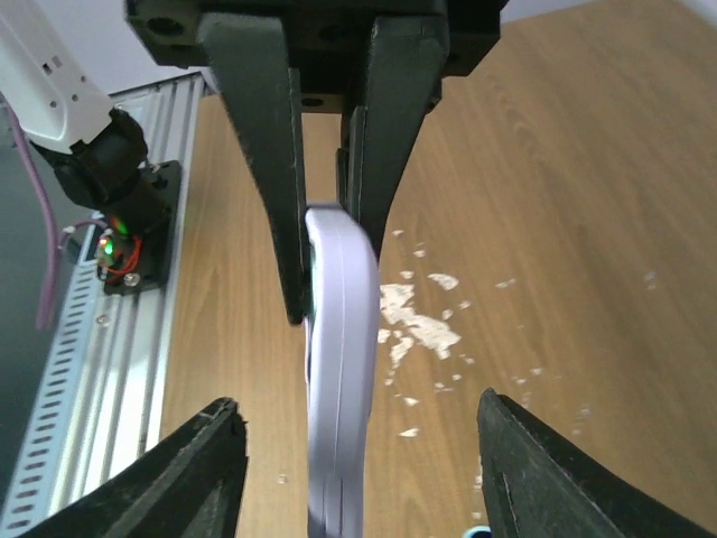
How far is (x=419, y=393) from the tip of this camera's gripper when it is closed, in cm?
27.2

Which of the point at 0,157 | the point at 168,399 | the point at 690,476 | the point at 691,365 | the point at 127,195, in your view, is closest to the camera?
the point at 690,476

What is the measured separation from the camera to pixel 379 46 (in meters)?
0.100

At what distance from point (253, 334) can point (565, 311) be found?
279mm

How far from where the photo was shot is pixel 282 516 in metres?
0.320

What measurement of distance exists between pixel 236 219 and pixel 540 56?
45.3cm

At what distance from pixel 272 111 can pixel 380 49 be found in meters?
0.028

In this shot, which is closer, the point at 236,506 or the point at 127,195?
the point at 236,506

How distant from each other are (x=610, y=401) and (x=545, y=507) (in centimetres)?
31.1

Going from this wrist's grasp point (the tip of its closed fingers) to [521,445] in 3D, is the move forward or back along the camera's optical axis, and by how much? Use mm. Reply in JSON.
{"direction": "back", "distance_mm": 21}

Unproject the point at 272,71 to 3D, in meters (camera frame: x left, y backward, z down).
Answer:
(0.020, -0.098, -0.045)

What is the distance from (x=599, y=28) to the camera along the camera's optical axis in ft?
1.956

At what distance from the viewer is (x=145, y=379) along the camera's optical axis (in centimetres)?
40.5

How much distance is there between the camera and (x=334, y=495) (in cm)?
9.1

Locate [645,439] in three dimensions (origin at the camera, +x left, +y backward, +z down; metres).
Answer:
(-0.203, -0.309, 0.120)

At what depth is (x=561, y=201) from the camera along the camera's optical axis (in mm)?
440

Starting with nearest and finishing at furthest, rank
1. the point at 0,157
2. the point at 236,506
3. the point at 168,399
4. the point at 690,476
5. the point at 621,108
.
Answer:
the point at 236,506 → the point at 690,476 → the point at 168,399 → the point at 621,108 → the point at 0,157

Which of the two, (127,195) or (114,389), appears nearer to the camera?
(114,389)

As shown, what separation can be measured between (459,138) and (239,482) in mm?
490

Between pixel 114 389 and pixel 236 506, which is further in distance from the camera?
pixel 114 389

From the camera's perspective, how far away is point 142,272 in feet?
1.530

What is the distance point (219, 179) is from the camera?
1.802 feet

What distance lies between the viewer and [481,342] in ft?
1.215

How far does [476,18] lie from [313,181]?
0.421 meters

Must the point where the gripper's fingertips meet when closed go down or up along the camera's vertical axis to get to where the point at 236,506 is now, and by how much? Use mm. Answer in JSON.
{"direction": "down", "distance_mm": 17}

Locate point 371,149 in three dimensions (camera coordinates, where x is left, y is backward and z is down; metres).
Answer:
(-0.003, -0.107, -0.030)

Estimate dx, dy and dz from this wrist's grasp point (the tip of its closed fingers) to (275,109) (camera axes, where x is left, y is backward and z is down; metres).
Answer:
(0.020, -0.005, -0.070)
